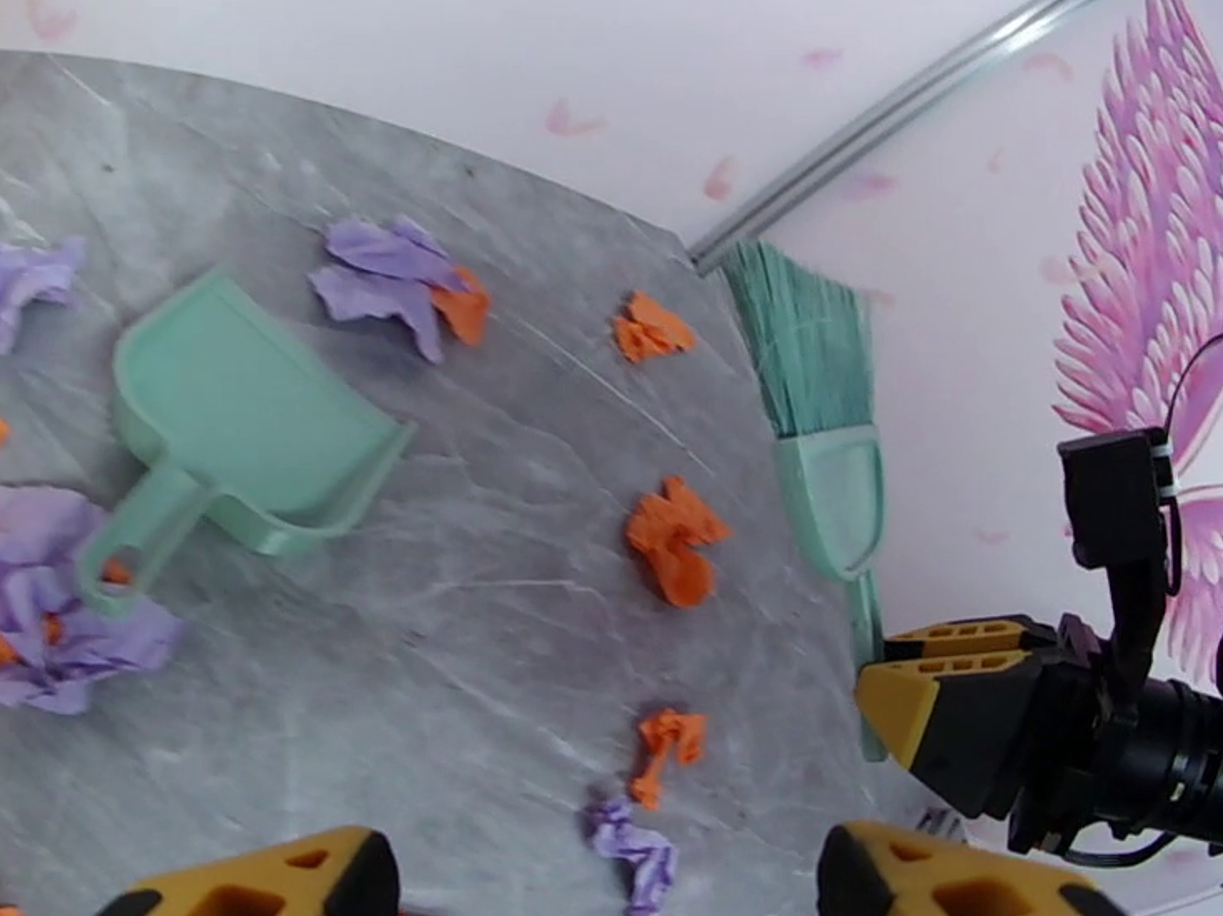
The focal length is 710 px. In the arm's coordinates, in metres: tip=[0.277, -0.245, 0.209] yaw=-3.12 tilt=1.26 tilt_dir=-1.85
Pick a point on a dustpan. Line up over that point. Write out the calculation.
Dustpan: pixel (254, 442)
Going straight down, the gripper lands at: (253, 884)
Error right in the image ≈ -0.049 m
Error up in the image ≈ 0.192 m
Image right, in the arm's axes = (cos(yaw), sin(yaw)) = (cos(-3.12), sin(-3.12)) = (-1.000, -0.022)
Image up, in the arm's axes = (-sin(yaw), cos(yaw)) = (0.022, -1.000)
Move = error right × image right + error up × image up = -0.049 × (-1.000, -0.022) + 0.192 × (0.022, -1.000) = (0.053, -0.191) m
Target = tip + move = (0.277, -0.245) + (0.053, -0.191) = (0.330, -0.436) m
Distance to move = √(0.053² + (-0.191)²) = 0.198 m
Lined up to begin with (within 0.02 m)? 0.198 ≥ 0.02, so no
